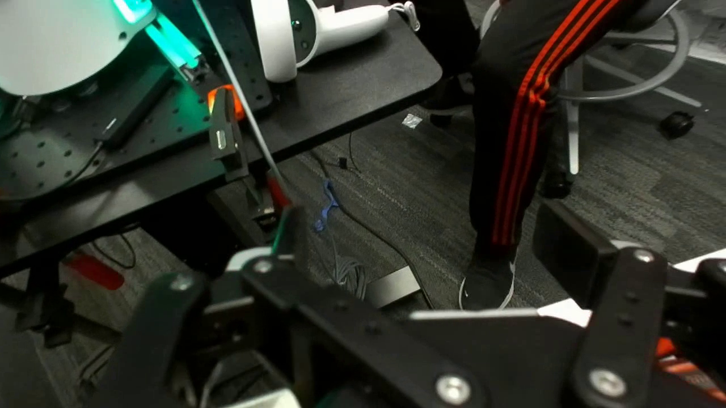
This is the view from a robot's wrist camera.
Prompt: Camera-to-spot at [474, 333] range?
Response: 9.0 cm

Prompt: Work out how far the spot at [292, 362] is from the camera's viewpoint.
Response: 10.3 cm

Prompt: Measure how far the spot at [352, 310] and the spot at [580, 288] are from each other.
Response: 8.3 cm

